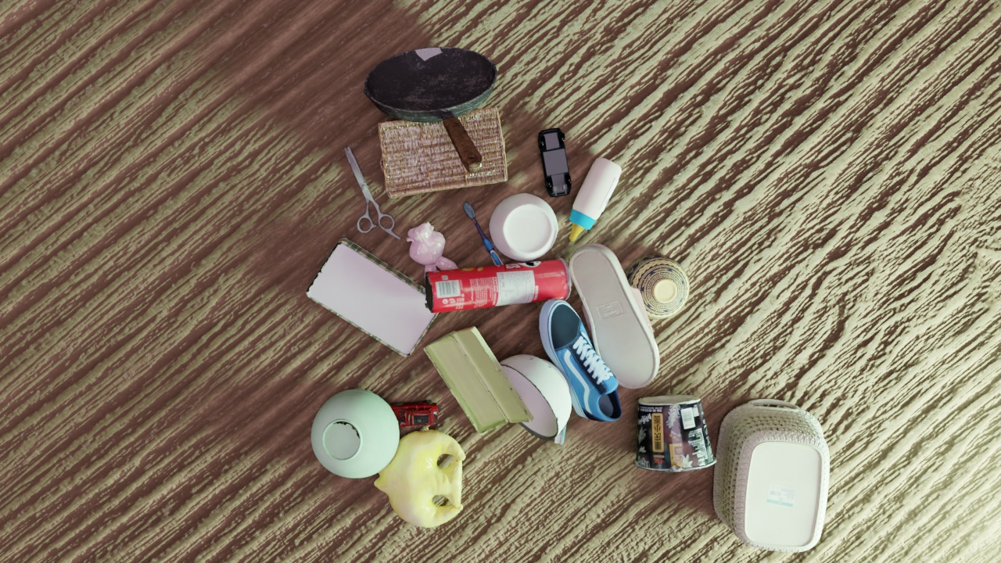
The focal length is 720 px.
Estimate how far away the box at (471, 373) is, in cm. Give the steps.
Edges: (447, 334), (505, 423)
Actual size across the line of sight: about 17.9 cm
Size in pixels = sqrt((505 - 447)^2 + (423 - 334)^2) = 106 px
Distance from the camera = focal length * actual size / size in pixels = 720 * 17.9 / 106 = 121.6 cm
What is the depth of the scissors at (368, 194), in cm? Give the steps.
Edges: (345, 148), (400, 238)
Actual size across the line of sight: about 17.4 cm
Size in pixels = sqrt((400 - 345)^2 + (238 - 148)^2) = 105 px
Distance from the camera = focal length * actual size / size in pixels = 720 * 17.4 / 105 = 119.3 cm
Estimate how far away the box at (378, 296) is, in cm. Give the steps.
Edges: (323, 264), (427, 329)
Actual size across the line of sight: about 20.5 cm
Size in pixels = sqrt((427 - 323)^2 + (329 - 264)^2) = 123 px
Distance from the camera = focal length * actual size / size in pixels = 720 * 20.5 / 123 = 120.0 cm
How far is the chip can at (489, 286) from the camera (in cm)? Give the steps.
Edges: (425, 294), (569, 278)
Actual size across the line of sight: about 23.6 cm
Size in pixels = sqrt((569 - 425)^2 + (294 - 278)^2) = 145 px
Distance from the camera = focal length * actual size / size in pixels = 720 * 23.6 / 145 = 117.2 cm
